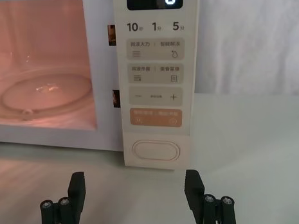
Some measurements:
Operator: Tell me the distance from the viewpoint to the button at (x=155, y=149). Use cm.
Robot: 30.7 cm.
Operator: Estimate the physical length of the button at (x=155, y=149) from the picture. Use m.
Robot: It's 0.057 m long.
